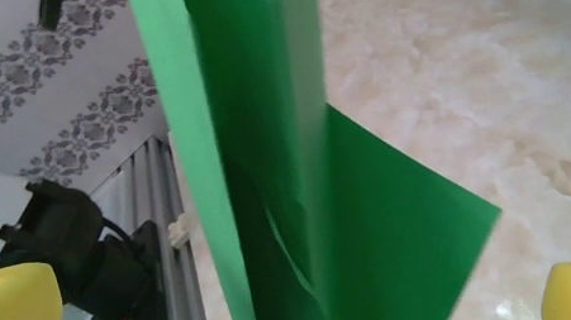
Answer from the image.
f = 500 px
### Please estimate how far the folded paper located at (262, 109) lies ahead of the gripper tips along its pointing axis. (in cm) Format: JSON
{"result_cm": 0.8}

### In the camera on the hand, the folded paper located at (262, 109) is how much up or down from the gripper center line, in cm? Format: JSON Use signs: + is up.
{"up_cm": 3.3}

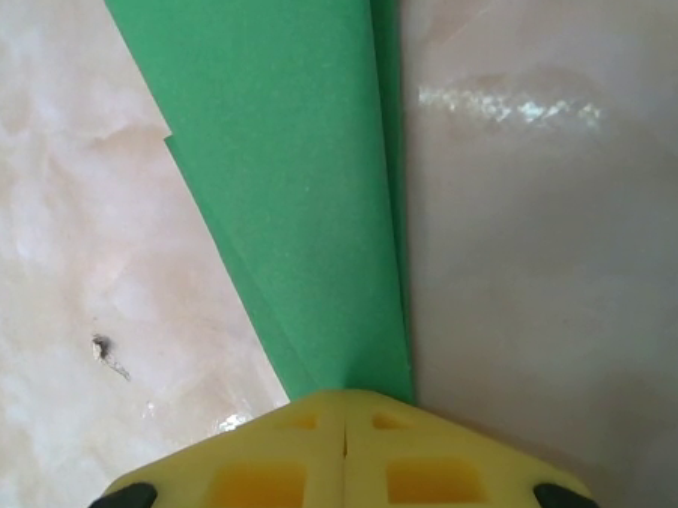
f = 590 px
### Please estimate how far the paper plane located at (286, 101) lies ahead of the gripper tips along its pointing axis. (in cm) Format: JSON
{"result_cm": 1.6}

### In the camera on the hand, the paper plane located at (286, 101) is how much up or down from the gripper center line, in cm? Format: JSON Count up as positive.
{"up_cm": 4.7}

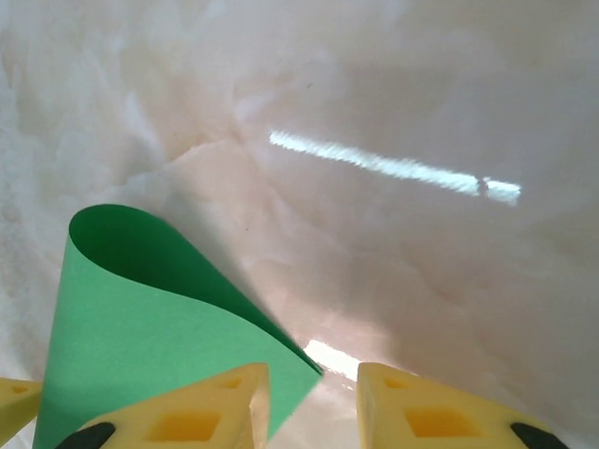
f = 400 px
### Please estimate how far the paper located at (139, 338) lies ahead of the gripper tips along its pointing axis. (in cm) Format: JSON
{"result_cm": 3.2}

